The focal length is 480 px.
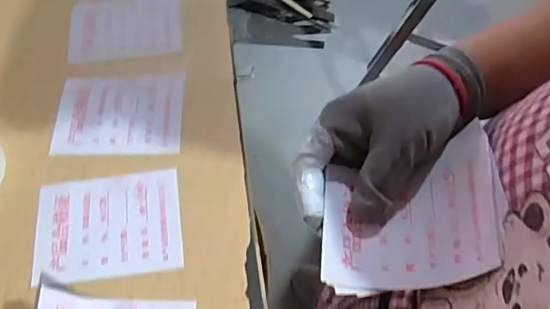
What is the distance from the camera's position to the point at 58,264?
0.325 meters

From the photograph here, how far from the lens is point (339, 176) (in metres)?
0.321

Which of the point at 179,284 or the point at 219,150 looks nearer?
the point at 179,284

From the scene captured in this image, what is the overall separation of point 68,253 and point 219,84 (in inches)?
7.35

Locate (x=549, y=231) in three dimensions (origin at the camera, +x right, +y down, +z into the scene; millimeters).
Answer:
(113, 31, 217)

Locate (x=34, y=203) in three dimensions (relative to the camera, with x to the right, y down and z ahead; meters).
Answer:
(-0.188, 0.038, 0.357)

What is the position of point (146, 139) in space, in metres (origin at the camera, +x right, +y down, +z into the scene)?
(-0.105, -0.013, 0.380)

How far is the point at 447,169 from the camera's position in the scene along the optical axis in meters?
0.302

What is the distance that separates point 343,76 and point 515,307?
54.09 inches

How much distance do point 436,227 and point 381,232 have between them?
0.032 meters

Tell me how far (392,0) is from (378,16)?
0.284 ft

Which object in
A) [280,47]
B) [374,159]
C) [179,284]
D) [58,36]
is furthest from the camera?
[280,47]

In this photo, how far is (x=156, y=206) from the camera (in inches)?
13.82

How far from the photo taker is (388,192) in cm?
30.4

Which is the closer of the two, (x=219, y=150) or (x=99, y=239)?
(x=99, y=239)

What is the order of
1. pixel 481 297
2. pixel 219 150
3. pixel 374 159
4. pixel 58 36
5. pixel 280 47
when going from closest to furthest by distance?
1. pixel 481 297
2. pixel 374 159
3. pixel 219 150
4. pixel 58 36
5. pixel 280 47

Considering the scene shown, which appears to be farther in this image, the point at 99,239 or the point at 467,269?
the point at 99,239

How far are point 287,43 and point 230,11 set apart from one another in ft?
0.706

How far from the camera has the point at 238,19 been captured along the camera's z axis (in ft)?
5.111

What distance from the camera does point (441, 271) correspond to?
0.901ft

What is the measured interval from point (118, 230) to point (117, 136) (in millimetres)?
81

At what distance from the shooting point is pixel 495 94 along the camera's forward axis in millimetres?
327

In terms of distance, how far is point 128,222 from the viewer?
343mm
